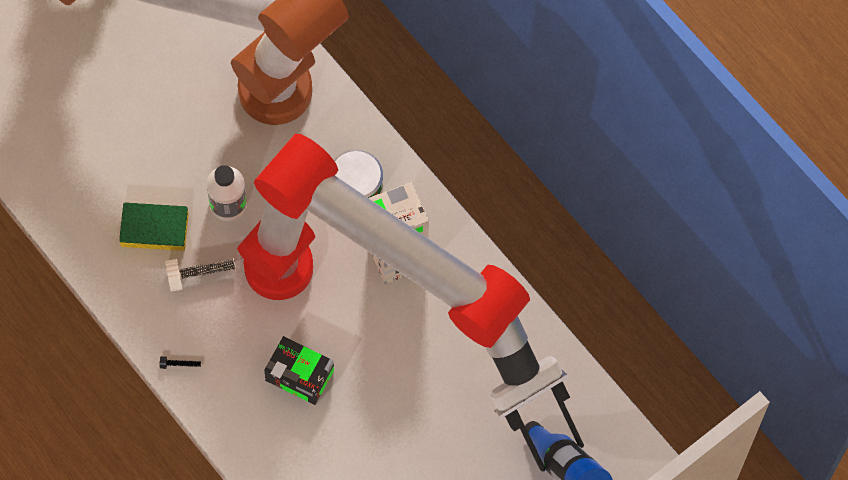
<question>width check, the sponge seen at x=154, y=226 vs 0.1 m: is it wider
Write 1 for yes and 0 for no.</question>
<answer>0</answer>
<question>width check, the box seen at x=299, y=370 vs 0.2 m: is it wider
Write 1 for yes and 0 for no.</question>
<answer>0</answer>
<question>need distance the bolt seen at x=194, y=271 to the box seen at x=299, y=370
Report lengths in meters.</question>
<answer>0.24 m</answer>
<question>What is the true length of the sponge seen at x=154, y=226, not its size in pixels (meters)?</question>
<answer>0.10 m</answer>
